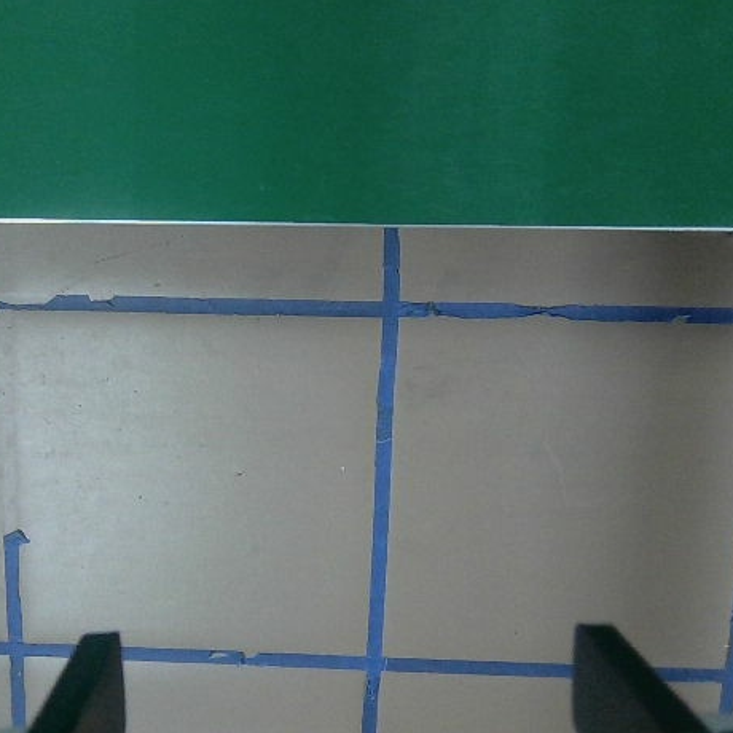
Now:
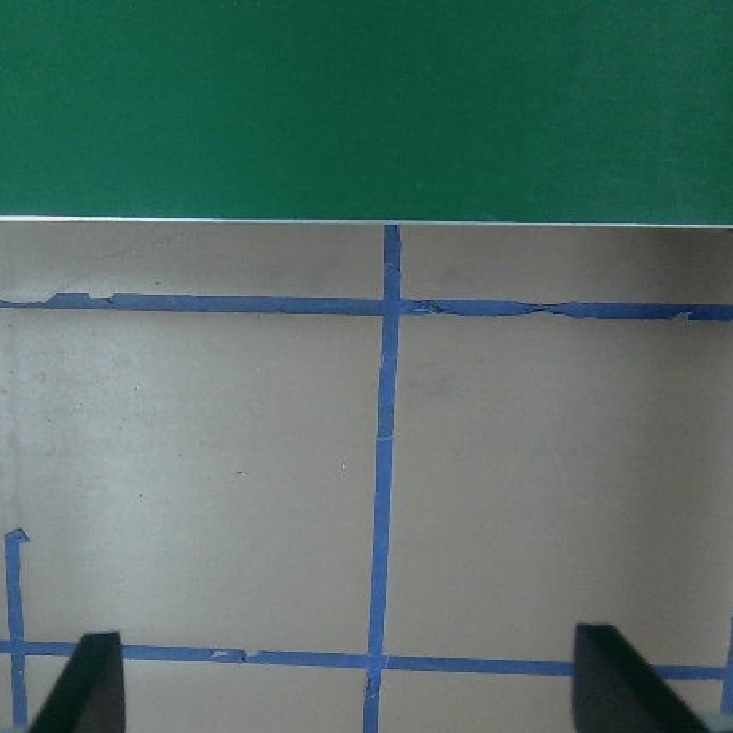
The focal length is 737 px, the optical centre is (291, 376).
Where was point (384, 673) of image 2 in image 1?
[383, 675]
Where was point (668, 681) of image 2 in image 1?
[668, 682]
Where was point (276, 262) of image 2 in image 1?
[276, 264]
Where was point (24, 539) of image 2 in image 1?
[24, 540]
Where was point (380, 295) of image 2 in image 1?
[379, 297]
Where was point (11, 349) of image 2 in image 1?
[11, 351]
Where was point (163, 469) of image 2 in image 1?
[162, 471]
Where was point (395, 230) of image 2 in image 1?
[395, 233]
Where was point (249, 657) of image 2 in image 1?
[248, 659]
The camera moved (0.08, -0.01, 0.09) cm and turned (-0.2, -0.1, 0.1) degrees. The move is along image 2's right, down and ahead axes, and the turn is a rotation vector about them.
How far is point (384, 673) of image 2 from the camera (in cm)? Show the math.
Same point in image 1: (383, 675)
Lens distortion: small
Corrected for the turn = (383, 675) rotated by (0.2, 0.1, -0.1) degrees = (385, 672)
Disparity in x = 385 − 384 = 1 px, too small to triangulate
Estimated depth ≈ 50.4 cm
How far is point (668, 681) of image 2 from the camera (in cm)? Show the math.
Same point in image 1: (668, 682)
Lens distortion: small
Corrected for the turn = (668, 682) rotated by (0.2, 0.1, -0.1) degrees = (670, 679)
Disparity in x = 670 − 668 = 2 px, too small to triangulate
Estimated depth ≈ 49.7 cm
